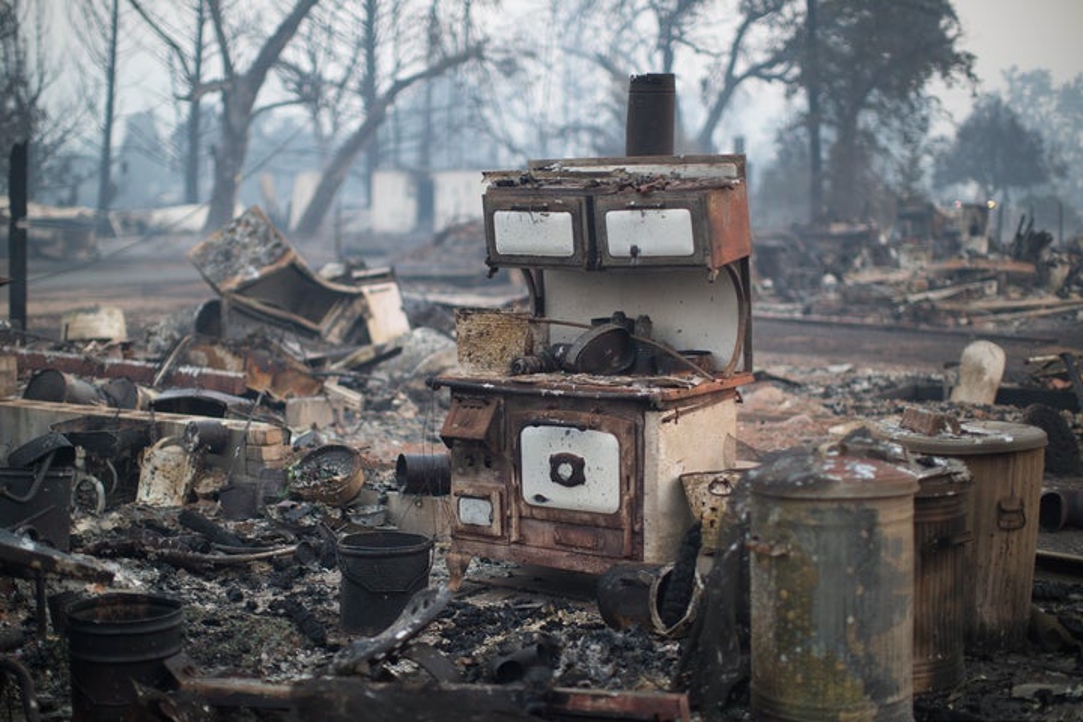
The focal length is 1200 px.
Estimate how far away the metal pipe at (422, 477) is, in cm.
777.0
